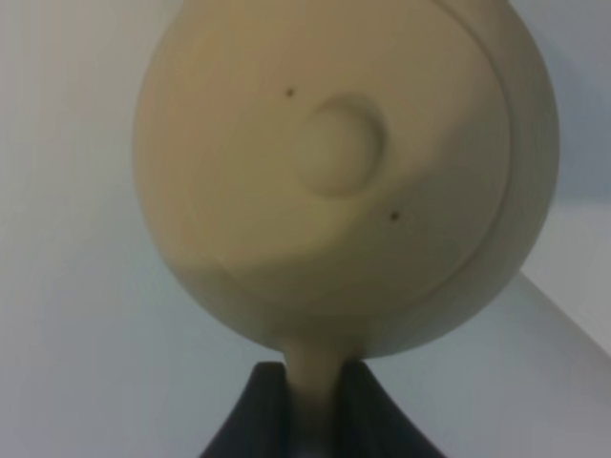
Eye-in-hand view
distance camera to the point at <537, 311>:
10.5 in
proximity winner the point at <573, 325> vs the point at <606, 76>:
The point at <606, 76>
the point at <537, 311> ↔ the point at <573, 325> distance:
0.7 in
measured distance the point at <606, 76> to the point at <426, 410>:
6.6 in
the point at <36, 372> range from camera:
10.5 in
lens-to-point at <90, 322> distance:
10.2 in
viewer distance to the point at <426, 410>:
11.2 in
